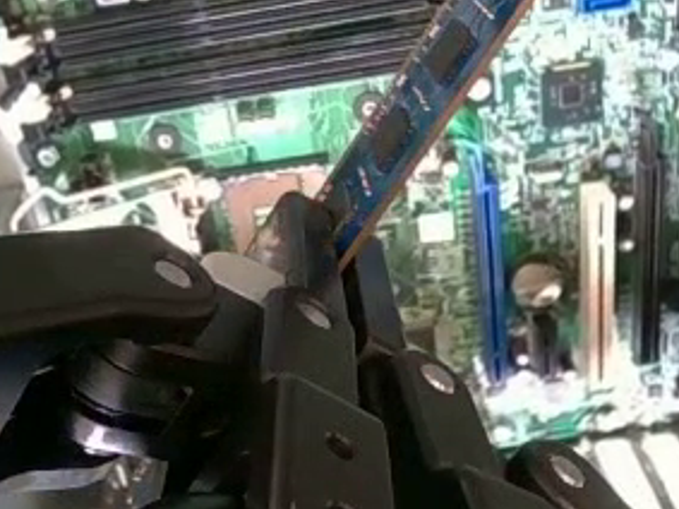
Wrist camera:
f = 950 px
**In this image, which is closer: pixel (298, 44) or pixel (248, 291)? Tell me briefly.**
Pixel (248, 291), it seems.

**Estimate the true distance between pixel (423, 13) and the ram at pixel (466, 37). Roughly is fine. Tell me briefly.**
It's about 191 millimetres.

**Measure the straight-line distance from pixel (92, 154) to pixel (135, 90). Roughly is fine. Tell me briefly.**
Straight line: 32 millimetres.

